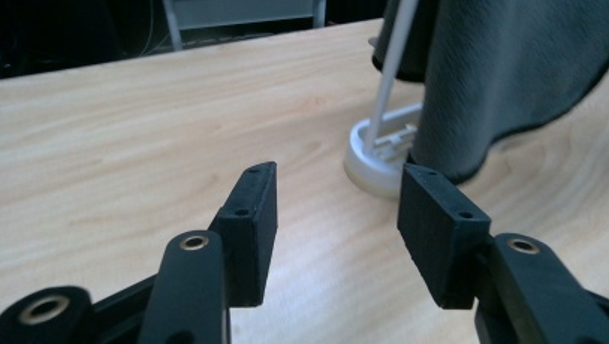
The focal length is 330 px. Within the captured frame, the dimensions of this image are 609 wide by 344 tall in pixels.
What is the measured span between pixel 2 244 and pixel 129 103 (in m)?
0.162

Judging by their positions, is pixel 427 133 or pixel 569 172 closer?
pixel 427 133

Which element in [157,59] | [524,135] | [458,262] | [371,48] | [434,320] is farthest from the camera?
[371,48]

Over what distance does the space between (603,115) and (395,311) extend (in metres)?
0.342

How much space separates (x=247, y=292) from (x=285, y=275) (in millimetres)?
118

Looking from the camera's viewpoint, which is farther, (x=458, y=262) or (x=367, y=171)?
(x=367, y=171)

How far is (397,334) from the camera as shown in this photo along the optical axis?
17.1cm

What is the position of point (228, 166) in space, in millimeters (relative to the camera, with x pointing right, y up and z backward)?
(-60, 4, -258)

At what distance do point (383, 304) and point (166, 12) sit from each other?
5.074 ft

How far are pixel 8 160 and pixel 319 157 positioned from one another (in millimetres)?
242

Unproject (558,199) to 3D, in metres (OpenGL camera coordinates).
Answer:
(0.197, -0.021, -0.247)

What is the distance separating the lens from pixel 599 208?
0.242m

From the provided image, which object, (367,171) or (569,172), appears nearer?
(367,171)

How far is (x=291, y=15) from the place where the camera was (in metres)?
1.678

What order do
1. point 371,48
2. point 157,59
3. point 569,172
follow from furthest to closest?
1. point 371,48
2. point 157,59
3. point 569,172

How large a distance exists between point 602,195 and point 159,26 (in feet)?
6.240

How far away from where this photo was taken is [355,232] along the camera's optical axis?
0.714 feet

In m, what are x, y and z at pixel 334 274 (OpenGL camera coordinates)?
(0.018, -0.061, -0.195)

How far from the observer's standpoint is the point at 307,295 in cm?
18.4

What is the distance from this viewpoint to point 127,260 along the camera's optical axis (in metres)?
0.195

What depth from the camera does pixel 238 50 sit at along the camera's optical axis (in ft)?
1.370

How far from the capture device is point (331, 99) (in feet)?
1.112

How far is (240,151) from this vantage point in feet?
0.895
